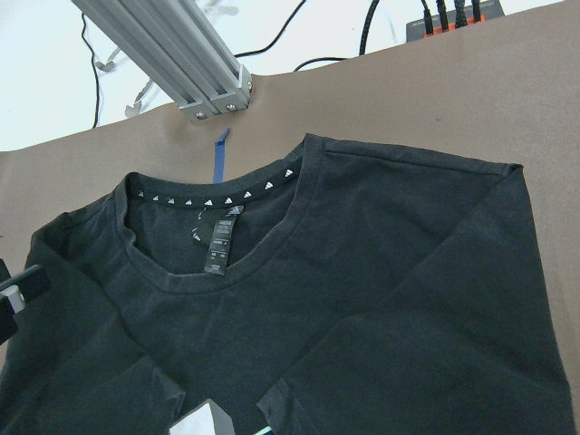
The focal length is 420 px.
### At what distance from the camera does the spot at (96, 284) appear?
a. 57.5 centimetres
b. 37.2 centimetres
b

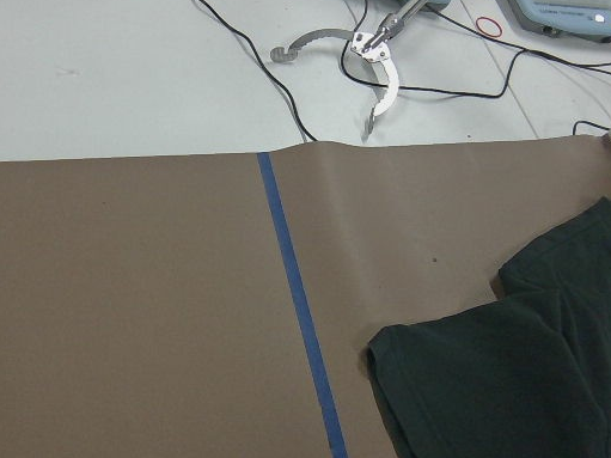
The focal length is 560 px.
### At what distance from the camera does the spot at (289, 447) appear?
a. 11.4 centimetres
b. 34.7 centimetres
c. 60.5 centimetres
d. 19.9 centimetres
b

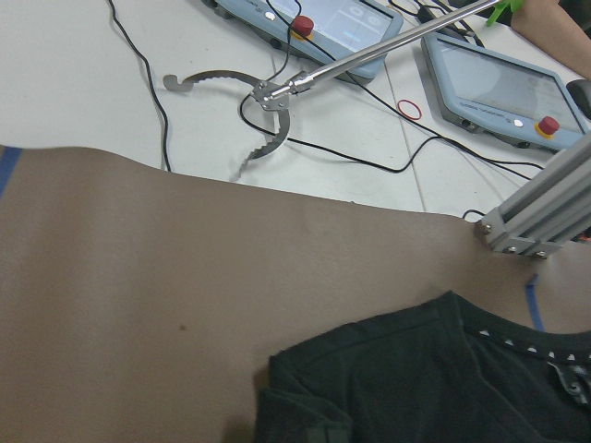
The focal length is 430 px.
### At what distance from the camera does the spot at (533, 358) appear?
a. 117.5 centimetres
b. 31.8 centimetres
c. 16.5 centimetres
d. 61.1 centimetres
b

